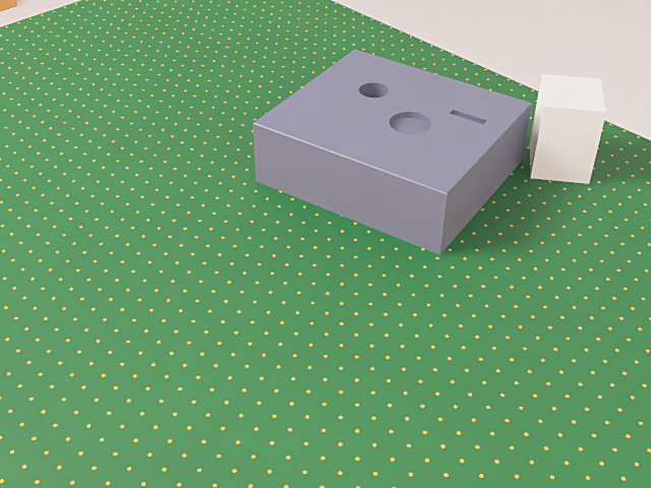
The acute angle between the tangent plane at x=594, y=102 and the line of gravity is 90 deg.
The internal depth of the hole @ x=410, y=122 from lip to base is 0.4cm.
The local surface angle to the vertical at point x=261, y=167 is 0 deg.
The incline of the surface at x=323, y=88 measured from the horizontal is 0 deg.
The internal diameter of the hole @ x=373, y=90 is 1.9cm.
